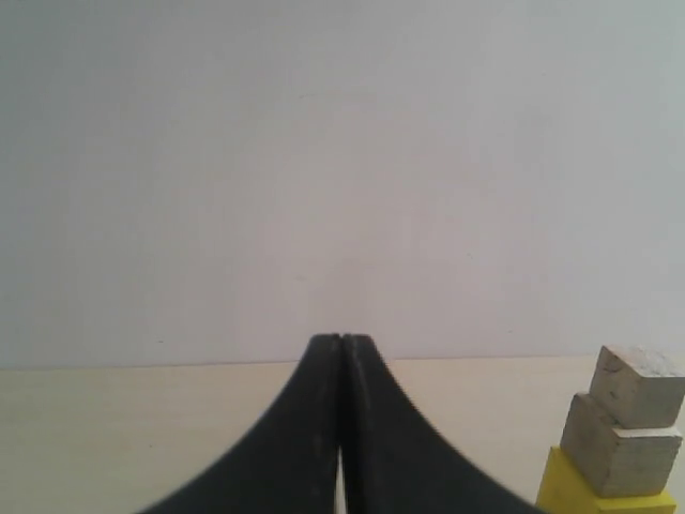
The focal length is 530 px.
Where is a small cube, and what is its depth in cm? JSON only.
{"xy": [638, 384], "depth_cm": 33.3}
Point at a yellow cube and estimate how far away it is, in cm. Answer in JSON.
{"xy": [564, 493], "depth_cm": 37.9}
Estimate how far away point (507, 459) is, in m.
0.591
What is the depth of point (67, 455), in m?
0.523
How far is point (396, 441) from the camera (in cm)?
7.5
